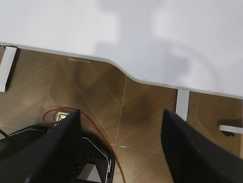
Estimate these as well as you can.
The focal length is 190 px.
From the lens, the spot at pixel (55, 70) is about 1.095 m away.
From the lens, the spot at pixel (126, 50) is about 0.280 m away.
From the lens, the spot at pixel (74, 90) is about 1.076 m away.
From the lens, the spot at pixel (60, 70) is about 1.096 m away.
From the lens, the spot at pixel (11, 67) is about 1.088 m away.
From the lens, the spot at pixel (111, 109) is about 1.059 m away.
